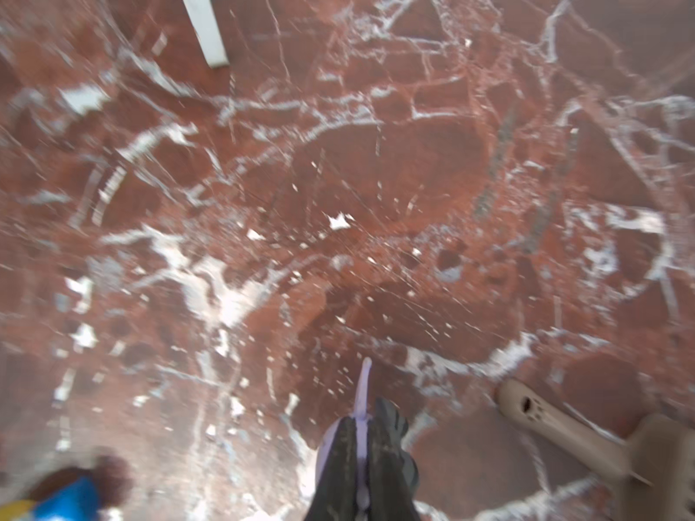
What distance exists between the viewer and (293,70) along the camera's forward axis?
0.636 feet

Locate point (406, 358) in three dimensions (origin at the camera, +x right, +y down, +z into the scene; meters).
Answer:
(0.035, 0.055, 0.173)

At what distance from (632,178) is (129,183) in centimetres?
34.7

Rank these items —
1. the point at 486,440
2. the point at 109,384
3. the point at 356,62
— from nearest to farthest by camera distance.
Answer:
the point at 109,384, the point at 486,440, the point at 356,62

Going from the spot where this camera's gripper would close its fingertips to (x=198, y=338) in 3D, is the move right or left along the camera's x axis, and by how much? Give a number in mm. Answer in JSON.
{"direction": "left", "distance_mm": 81}

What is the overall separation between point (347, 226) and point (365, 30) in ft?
0.444

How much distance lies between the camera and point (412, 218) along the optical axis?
18.9 centimetres

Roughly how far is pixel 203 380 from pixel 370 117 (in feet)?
0.584

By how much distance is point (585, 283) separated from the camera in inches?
7.83

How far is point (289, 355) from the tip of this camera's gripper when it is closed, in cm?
7.8

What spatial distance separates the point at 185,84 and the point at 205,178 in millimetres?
58

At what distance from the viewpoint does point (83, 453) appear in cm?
14.4

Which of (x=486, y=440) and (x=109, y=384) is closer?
(x=109, y=384)

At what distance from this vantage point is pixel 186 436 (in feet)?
0.496

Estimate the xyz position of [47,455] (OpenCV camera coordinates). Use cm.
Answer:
(-14.1, 8.6, 14.2)

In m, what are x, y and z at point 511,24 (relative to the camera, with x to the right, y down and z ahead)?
(0.130, -0.174, 0.228)

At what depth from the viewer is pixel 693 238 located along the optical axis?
0.720 feet

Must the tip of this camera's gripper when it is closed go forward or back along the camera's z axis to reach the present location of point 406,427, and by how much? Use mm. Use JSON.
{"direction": "forward", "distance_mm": 71}

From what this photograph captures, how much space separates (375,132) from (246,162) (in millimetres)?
85

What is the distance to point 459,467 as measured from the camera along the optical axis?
167mm

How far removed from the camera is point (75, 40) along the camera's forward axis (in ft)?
0.582

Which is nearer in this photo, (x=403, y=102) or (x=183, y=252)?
(x=183, y=252)

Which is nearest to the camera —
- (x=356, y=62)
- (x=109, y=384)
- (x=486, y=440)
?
(x=109, y=384)

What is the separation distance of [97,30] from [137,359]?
18.2 centimetres

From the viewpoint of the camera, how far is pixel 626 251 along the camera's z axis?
208mm

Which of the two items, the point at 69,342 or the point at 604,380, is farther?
the point at 604,380

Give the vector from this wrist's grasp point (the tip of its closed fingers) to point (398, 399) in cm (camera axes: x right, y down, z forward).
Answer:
(2.8, 2.4, 7.4)
